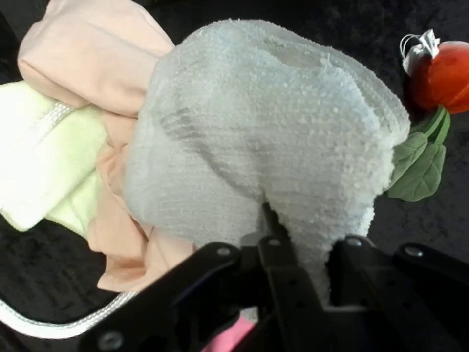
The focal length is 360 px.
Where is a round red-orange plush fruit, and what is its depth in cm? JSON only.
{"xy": [452, 81], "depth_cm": 37.0}
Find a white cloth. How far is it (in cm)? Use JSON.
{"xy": [273, 123], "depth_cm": 14.6}
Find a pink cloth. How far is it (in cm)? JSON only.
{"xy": [97, 42], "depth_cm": 30.3}
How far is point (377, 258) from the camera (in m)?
0.117
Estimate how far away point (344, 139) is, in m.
0.136
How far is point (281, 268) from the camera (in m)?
0.104
